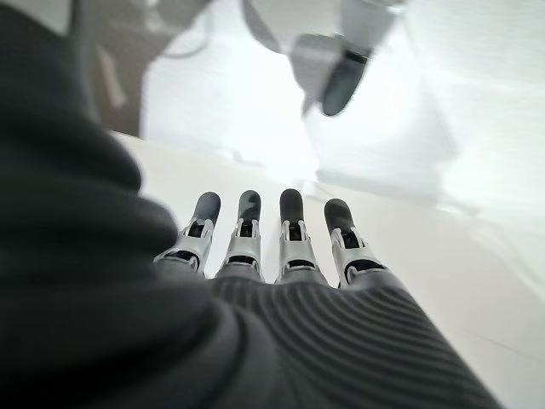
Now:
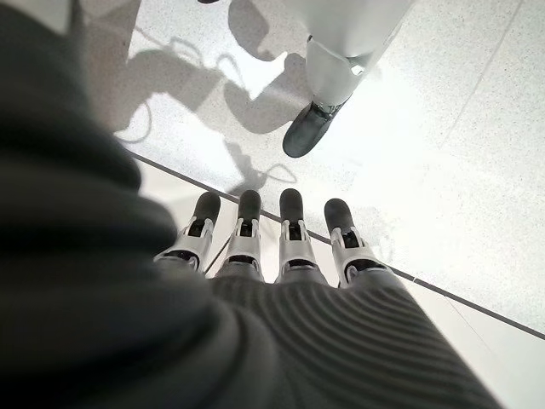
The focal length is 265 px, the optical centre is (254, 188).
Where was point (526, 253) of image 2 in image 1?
out of view
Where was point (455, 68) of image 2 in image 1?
out of view
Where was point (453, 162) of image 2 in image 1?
[515, 87]
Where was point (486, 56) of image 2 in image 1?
out of view
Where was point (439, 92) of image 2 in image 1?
[487, 13]
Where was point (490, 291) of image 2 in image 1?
out of view
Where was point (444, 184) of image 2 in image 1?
[510, 113]
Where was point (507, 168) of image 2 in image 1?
out of view
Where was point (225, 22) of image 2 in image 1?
out of view
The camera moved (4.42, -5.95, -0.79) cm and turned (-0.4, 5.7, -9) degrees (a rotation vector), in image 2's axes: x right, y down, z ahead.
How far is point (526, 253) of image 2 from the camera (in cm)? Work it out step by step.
Same point in image 1: out of view, so can't triangulate
Estimated depth ~ 54.1 cm
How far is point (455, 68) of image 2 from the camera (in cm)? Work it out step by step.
Same point in image 1: out of view, so can't triangulate
Estimated depth ~ 49.3 cm
